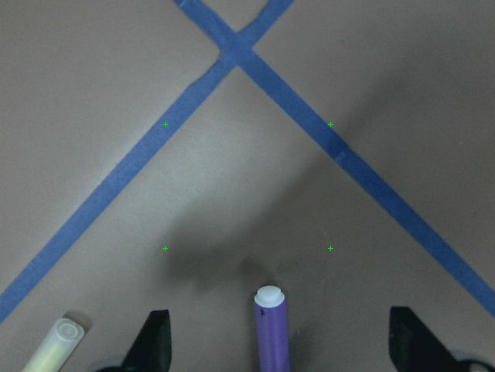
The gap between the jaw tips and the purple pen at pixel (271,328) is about 21mm.
